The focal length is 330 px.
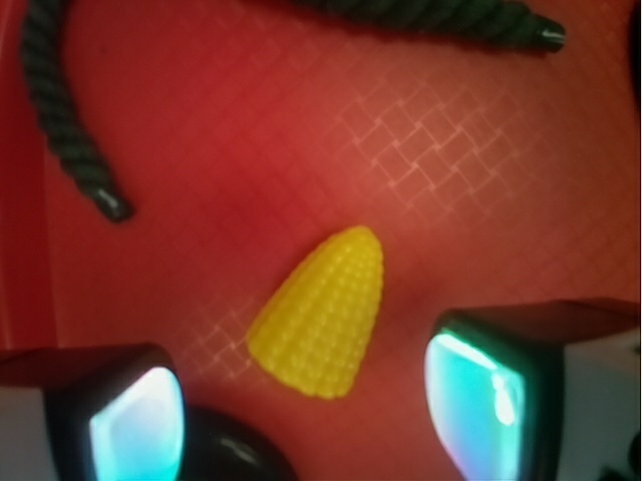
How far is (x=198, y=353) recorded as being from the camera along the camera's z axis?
11.3 centimetres

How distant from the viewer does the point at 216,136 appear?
10.0cm

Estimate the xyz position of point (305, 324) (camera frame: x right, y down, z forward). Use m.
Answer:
(0.000, 0.019, 0.078)

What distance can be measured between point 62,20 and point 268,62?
7.1cm

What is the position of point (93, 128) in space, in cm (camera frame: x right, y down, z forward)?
(-6.8, -3.8, 10.2)

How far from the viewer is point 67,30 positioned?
0.320 feet

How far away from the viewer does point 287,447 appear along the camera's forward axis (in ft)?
0.380

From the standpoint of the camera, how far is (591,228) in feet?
0.311

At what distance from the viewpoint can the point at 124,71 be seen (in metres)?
0.099

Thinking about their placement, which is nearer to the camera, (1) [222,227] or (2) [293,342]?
(2) [293,342]

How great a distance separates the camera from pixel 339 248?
0.272ft

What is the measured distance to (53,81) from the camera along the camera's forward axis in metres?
0.095

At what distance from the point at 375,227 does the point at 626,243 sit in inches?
3.16

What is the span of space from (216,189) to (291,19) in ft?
0.179

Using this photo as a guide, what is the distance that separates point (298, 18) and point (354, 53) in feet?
0.063

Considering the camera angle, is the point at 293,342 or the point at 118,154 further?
the point at 118,154

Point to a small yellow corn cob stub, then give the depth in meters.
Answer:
(321, 313), 0.079 meters

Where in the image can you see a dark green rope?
(61, 111)
